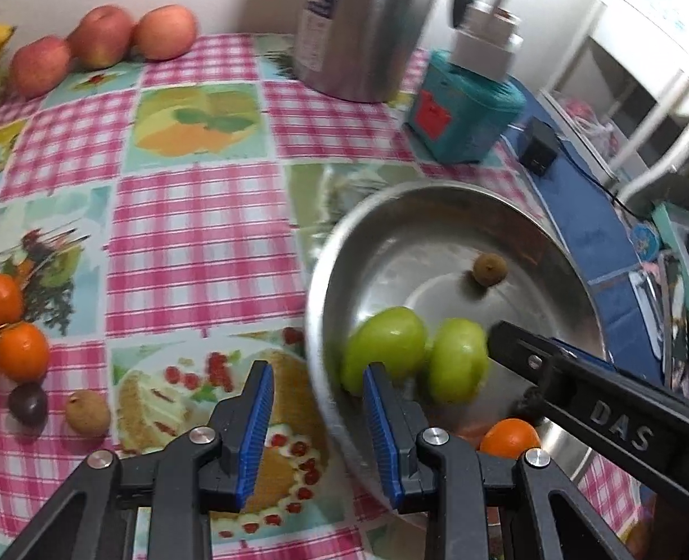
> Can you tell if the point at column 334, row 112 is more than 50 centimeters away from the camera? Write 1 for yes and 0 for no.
0
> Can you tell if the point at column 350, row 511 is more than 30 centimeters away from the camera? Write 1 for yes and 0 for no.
0
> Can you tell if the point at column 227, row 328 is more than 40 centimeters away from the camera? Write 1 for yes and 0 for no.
0
